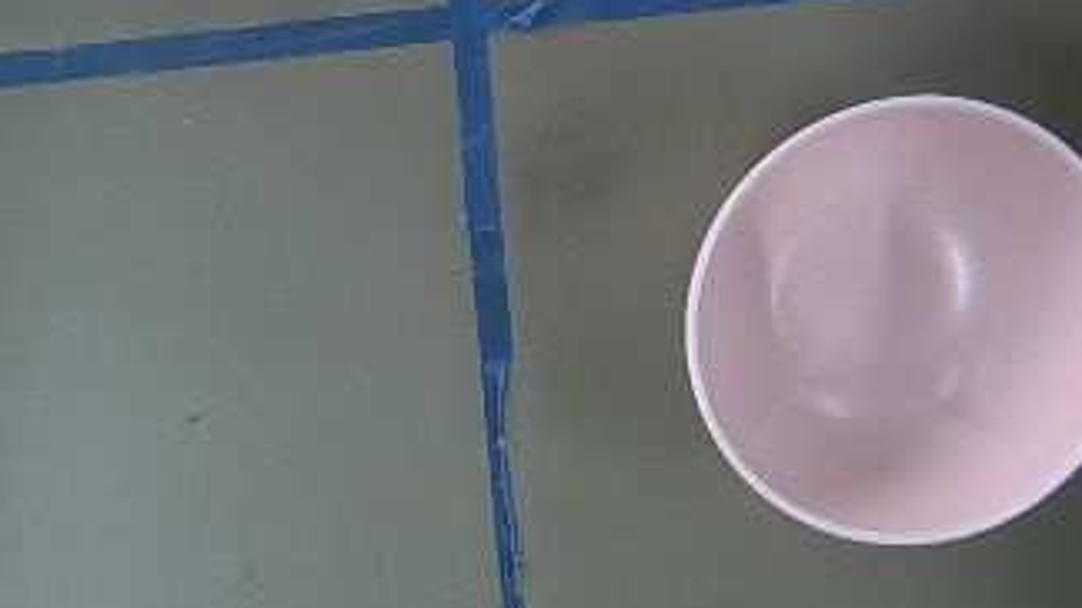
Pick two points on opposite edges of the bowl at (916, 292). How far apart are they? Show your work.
Real size ~ 11.8 cm
Opposite edges: (913, 98), (913, 542)
Size in pixels = 542 - 98 = 444 px
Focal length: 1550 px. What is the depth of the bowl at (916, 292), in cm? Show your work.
Depth = focal length * real size / size in pixels = 1550 * 11.8 / 444 = 41.2 cm
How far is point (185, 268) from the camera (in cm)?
45.4
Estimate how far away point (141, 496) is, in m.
0.47
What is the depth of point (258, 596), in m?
0.47
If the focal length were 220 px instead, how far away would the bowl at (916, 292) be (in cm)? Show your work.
Depth = focal length * real size / size in pixels = 220 * 11.8 / 444 = 5.8 cm
